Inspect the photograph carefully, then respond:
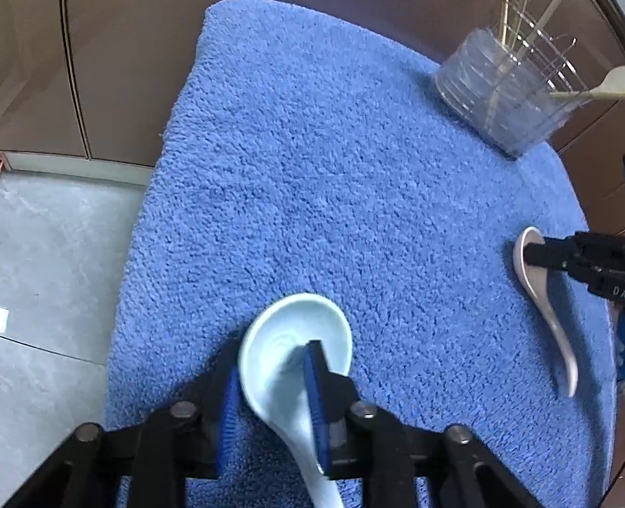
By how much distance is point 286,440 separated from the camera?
104mm

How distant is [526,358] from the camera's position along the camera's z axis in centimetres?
19.1

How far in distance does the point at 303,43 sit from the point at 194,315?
24.2 centimetres

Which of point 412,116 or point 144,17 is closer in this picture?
point 412,116

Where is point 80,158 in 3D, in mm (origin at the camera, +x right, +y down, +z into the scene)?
(-448, -196, 483)

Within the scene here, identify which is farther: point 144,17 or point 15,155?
point 15,155

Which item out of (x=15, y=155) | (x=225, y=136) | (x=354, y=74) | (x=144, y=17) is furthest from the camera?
(x=15, y=155)

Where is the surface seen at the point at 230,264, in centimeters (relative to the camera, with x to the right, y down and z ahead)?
(-3.5, 0.4, 13.4)

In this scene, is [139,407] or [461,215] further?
[461,215]

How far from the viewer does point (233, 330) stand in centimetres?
12.3

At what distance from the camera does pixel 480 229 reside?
0.22m

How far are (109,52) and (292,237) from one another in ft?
1.30

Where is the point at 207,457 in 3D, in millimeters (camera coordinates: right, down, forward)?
(-23, 47, 60)

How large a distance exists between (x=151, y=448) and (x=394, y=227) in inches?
6.36

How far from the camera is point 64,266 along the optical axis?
0.48m

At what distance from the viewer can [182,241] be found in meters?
0.13

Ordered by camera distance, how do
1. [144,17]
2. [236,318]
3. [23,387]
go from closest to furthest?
[236,318] → [144,17] → [23,387]

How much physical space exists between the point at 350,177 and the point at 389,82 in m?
0.14

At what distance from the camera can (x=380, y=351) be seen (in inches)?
5.73

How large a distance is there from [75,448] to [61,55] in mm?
495

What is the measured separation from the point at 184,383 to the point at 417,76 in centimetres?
34.0

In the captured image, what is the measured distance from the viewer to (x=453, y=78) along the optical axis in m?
0.25

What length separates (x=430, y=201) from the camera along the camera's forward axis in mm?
205
